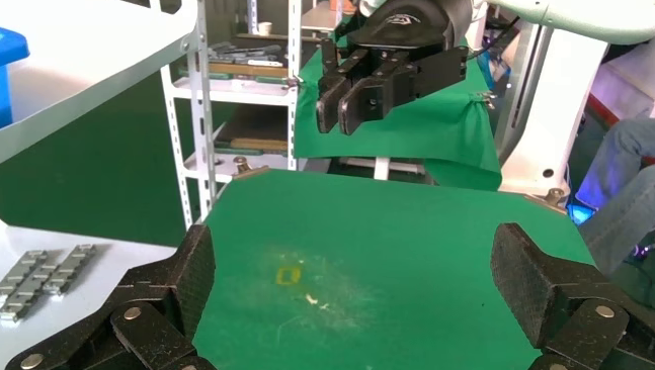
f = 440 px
For this image, is the spot at pixel 346,304 less than 1.1 metres away from the camera? (Y/N)
Y.
Estimate how far from the lens the spot at pixel 205,190 is. I need it in meters. Roughly is fine. Number only.
0.8
In this picture, how far from the camera is the spot at pixel 547,63? I need it in meters. Roughly is fine. Number only.
1.7
What's the camera depth reading for the spot at pixel 29,187? I need it in meters. Roughly is fine. Number only.
2.2
depth from camera for the spot at pixel 420,197
I need it in meters. Roughly is fine. Number only.
0.8
